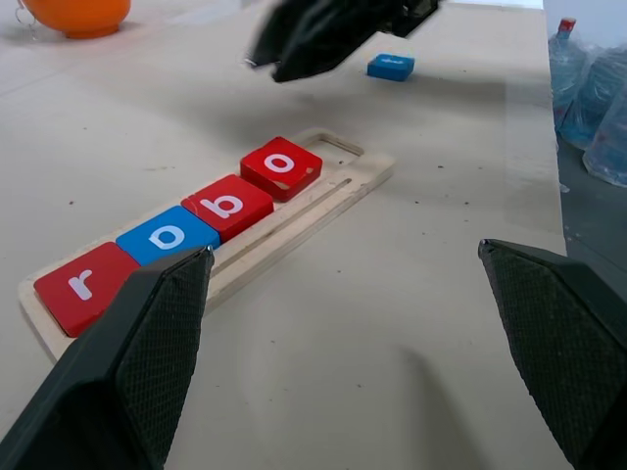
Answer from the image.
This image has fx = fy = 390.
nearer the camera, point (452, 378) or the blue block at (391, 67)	point (452, 378)
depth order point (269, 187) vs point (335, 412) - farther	point (269, 187)
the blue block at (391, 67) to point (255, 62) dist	14.3 cm
